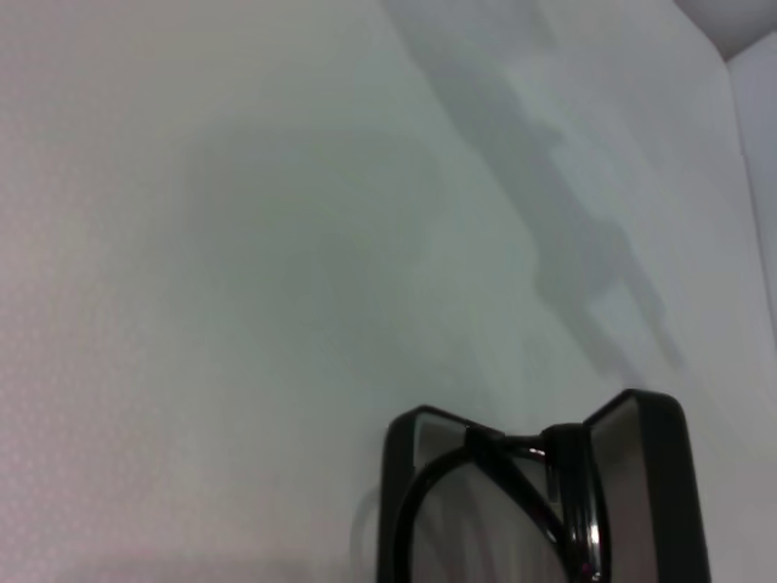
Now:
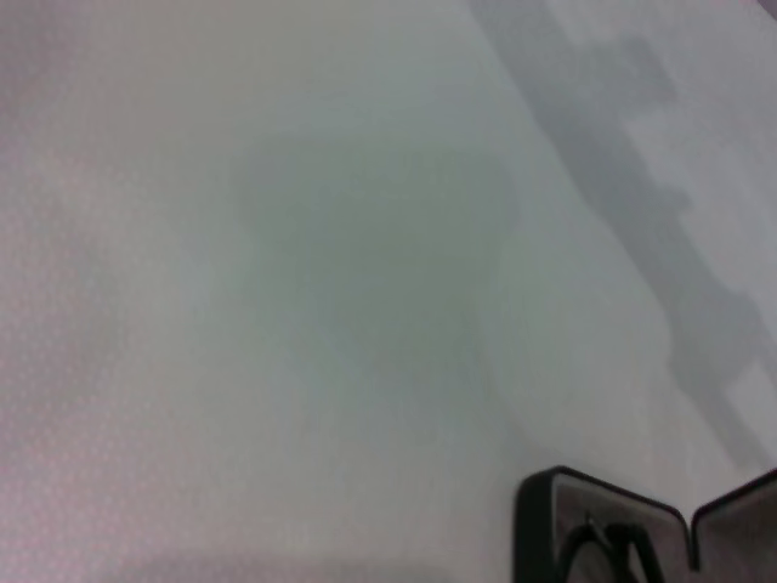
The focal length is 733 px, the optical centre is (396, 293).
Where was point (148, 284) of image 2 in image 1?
[17, 237]
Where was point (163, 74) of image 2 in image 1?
[36, 41]
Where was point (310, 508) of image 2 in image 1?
[178, 443]
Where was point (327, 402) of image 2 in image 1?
[198, 348]
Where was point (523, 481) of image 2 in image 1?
[392, 423]
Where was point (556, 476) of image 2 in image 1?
[420, 415]
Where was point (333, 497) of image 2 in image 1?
[202, 433]
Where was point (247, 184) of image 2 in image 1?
[120, 145]
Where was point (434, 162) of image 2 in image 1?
[315, 129]
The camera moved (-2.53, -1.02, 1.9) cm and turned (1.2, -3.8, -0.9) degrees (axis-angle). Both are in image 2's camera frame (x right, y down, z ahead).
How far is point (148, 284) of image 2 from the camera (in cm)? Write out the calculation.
Match in image 1: (17, 237)
Lens distortion: small
Without the rotation = (17, 237) rotated by (-1.2, 3.8, 0.9) degrees = (78, 249)
Shift in x = 78 − 148 = -70 px
Pixels from centre = 78 − 396 = -318 px
Depth = (focal length × move right − pixels from centre × move ahead) / shift = (733 × (-2.53) − (-318) × 1.9) / (-70) = (-1854.49 − (-604.2)) / (-70) = -1250.29 / (-70) = 17.9 cm
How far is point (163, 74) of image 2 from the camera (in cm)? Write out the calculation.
Match in image 1: (36, 41)
Lens distortion: small
Without the rotation = (36, 41) rotated by (-1.2, 3.8, 0.9) degrees = (100, 60)
Shift in x = 100 − 163 = -63 px
Pixels from centre = 100 − 396 = -296 px
Depth = (focal length × move right − pixels from centre × move ahead) / shift = (733 × (-2.53) − (-296) × 1.9) / (-63) = (-1854.49 − (-562.4)) / (-63) = -1292.09 / (-63) = 20.5 cm
